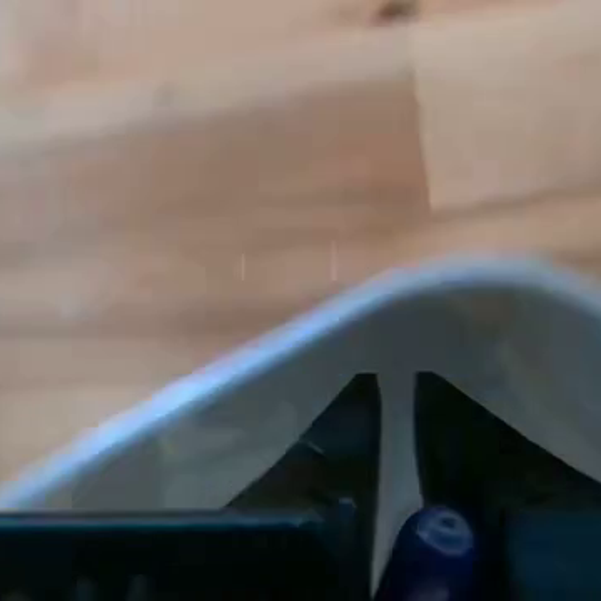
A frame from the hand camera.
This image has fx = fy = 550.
### Is the purple marker at pixel (431, 538) at a distance of less than 6.7 centimeters from the tips of the gripper fingers?
Yes.

